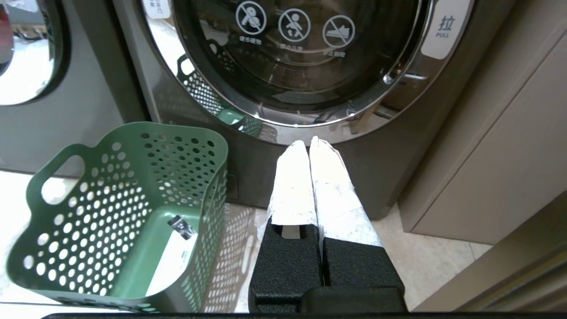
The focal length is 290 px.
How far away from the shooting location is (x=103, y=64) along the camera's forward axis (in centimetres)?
62.5

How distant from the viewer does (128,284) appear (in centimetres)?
69.6

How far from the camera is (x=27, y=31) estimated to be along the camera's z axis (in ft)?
1.87

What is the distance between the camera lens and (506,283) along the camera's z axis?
0.28 m

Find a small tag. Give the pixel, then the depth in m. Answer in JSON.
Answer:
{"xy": [177, 247], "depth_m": 0.781}

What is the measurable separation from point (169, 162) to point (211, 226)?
0.23 metres

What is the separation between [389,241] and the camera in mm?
861

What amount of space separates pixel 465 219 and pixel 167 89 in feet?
2.77

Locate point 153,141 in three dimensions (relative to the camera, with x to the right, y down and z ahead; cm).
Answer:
(-31.9, -4.3, 69.6)

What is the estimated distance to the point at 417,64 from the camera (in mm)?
492

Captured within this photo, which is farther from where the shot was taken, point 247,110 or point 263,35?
point 247,110

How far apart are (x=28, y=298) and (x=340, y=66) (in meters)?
0.87

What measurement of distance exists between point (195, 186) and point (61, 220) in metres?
0.32

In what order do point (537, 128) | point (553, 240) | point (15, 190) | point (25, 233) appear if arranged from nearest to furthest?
point (553, 240)
point (25, 233)
point (537, 128)
point (15, 190)

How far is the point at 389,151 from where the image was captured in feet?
2.21

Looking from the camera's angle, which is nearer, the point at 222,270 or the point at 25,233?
the point at 25,233

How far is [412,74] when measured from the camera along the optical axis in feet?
1.66

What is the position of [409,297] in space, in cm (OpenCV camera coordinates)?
(32.6, 36.4, 75.0)
